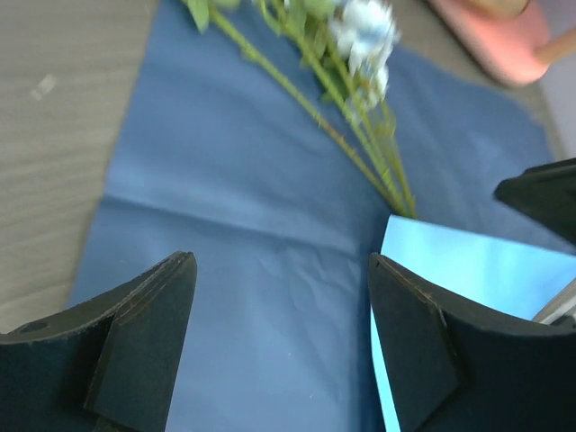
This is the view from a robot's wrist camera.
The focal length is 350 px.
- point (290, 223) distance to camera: 32.6 centimeters
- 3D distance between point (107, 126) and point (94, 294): 12.9 centimeters
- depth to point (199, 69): 31.7 centimeters
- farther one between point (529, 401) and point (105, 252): Point (105, 252)
